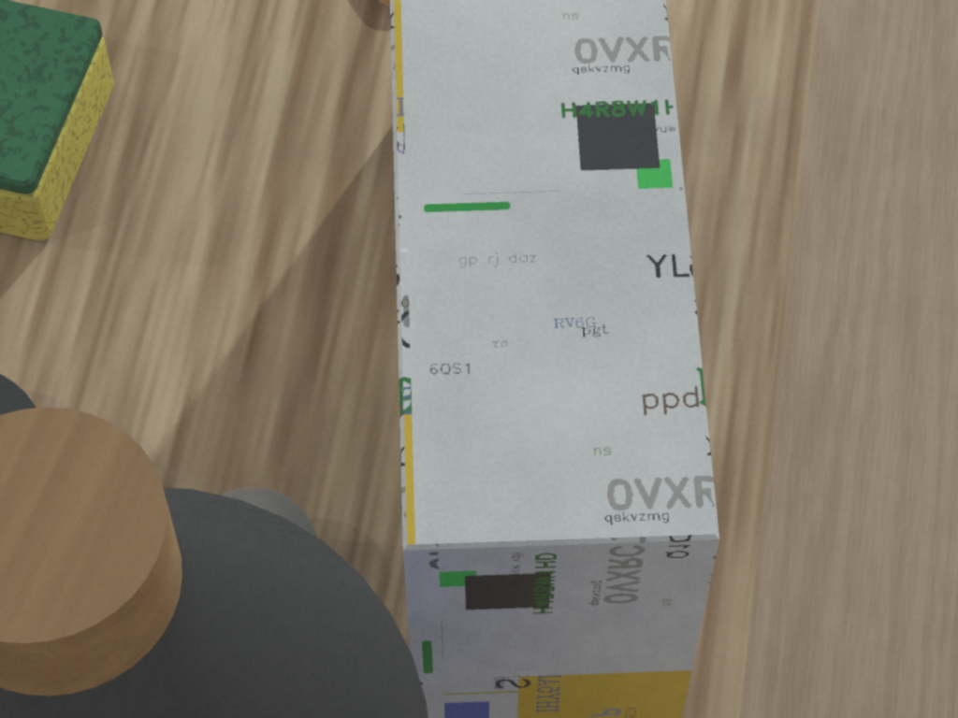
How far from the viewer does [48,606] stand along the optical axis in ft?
0.849

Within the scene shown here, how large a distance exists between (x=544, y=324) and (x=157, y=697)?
199mm

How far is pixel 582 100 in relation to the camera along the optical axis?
49.5 cm

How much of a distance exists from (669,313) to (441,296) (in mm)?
47

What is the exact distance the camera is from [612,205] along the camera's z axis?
482 mm

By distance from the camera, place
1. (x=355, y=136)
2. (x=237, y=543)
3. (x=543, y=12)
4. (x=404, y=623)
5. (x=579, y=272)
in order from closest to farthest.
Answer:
1. (x=237, y=543)
2. (x=579, y=272)
3. (x=543, y=12)
4. (x=404, y=623)
5. (x=355, y=136)

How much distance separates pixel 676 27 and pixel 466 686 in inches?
10.22

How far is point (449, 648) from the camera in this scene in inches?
19.14

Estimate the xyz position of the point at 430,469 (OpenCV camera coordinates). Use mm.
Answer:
(-9, 22, 451)

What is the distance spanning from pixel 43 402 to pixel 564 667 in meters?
0.196

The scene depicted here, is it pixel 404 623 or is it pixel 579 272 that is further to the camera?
pixel 404 623

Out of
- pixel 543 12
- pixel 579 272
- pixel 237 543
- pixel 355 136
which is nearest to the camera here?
pixel 237 543

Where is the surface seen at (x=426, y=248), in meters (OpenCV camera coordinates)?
(-0.011, -0.023, 0.476)

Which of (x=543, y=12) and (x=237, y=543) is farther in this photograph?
(x=543, y=12)

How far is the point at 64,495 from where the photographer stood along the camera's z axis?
0.266m

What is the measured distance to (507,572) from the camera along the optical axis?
454 millimetres

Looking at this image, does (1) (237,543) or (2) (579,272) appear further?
(2) (579,272)

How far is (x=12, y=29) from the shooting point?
652 millimetres

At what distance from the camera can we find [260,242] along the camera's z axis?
65.2 cm

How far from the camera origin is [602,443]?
1.488 ft

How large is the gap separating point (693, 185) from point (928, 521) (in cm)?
84.2

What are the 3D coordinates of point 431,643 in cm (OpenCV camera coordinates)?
(-1.0, 6.0, 48.4)
